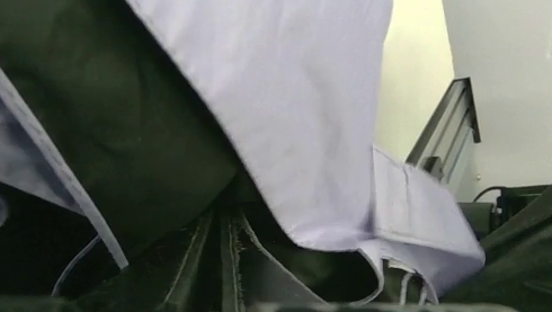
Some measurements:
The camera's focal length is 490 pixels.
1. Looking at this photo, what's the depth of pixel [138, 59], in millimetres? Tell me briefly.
90 millimeters.
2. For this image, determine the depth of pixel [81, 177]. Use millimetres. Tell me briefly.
Looks like 88 millimeters.
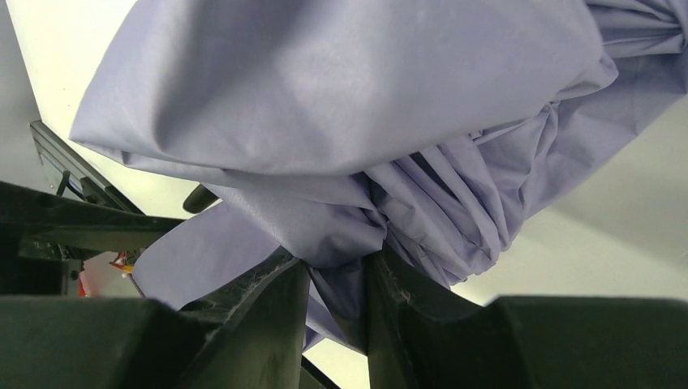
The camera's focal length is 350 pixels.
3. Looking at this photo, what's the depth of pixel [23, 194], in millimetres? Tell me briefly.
169 millimeters.
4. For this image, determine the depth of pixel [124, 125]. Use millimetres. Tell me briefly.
Looks like 94 millimeters.
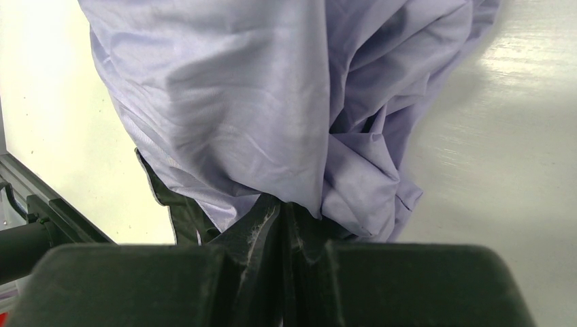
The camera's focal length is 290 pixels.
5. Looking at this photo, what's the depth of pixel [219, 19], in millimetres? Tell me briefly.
100 millimeters.
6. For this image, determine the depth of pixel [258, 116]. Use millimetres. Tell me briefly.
Looks like 113 millimeters.
